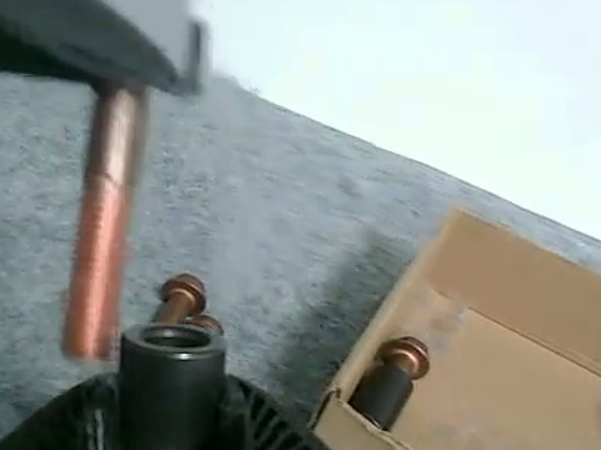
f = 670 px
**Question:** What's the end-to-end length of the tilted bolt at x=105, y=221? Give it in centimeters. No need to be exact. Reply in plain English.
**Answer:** At its longest, the tilted bolt at x=105, y=221 measures roughly 5 centimetres.

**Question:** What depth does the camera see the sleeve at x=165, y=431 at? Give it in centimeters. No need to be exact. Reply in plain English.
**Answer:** The estimated depth of the sleeve at x=165, y=431 from the camera is 11 centimetres.

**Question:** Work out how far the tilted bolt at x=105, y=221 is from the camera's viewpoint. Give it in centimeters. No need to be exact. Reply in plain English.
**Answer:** Measured from the camera, the tilted bolt at x=105, y=221 is 11 centimetres away.

